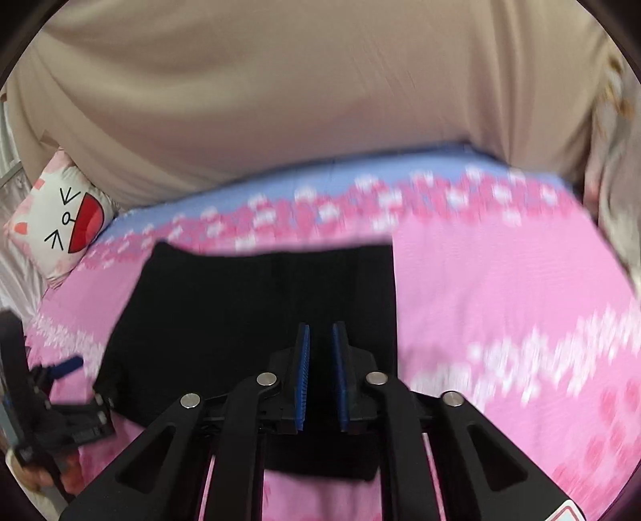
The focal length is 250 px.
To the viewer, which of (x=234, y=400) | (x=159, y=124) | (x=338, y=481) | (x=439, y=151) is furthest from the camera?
(x=439, y=151)

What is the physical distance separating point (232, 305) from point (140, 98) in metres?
0.396

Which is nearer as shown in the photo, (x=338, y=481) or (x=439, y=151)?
(x=338, y=481)

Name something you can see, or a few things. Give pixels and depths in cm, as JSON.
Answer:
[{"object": "pants", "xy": [240, 313], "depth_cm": 20.1}]

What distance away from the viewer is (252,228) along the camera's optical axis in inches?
14.46

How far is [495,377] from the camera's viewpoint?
0.149 meters

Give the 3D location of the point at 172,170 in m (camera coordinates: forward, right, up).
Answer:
(0.443, -0.329, 0.219)

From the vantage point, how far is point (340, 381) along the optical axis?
0.080 meters

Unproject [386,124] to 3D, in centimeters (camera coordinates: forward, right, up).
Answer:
(33.5, 10.2, 22.9)

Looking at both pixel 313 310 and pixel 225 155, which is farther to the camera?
pixel 225 155

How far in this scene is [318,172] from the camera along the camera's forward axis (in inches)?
16.99

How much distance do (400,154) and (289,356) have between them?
0.440 meters

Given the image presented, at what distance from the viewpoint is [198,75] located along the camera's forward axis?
248 mm

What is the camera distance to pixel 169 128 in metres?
0.317

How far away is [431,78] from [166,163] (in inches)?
20.54

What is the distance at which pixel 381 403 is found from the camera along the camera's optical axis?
0.067 metres

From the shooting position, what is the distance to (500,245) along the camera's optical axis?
244 millimetres

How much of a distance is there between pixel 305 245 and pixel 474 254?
0.205m
